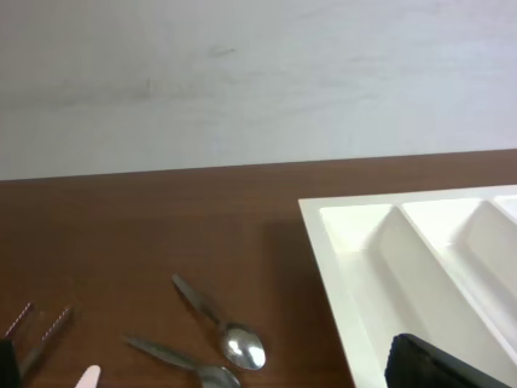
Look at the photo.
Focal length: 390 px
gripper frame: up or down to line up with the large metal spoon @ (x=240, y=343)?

down

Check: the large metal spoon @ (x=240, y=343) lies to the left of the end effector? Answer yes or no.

No.

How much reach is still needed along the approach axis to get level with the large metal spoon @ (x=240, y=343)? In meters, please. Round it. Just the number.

0.15

